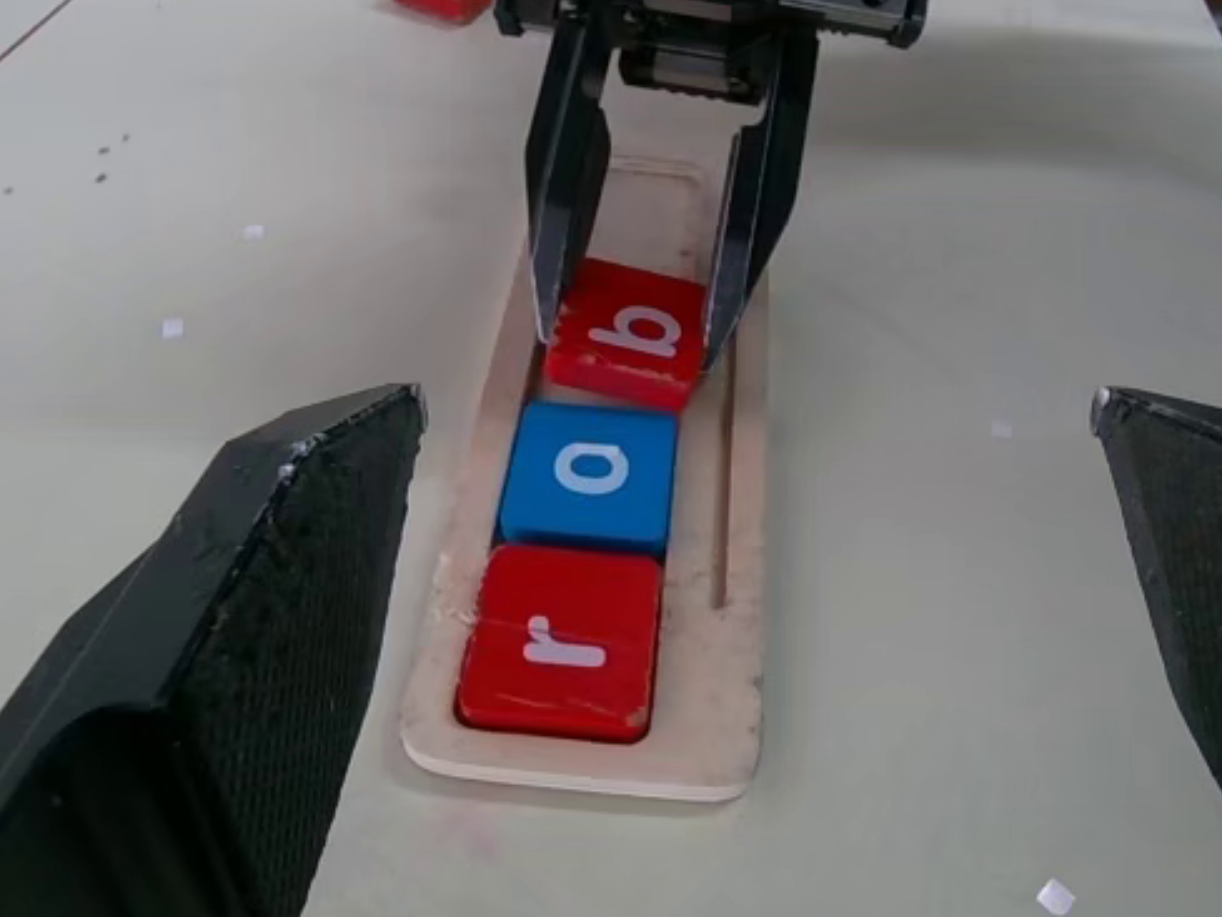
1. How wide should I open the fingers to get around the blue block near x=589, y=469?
31 mm
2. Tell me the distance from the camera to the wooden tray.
161 mm
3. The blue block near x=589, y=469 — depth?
192 mm
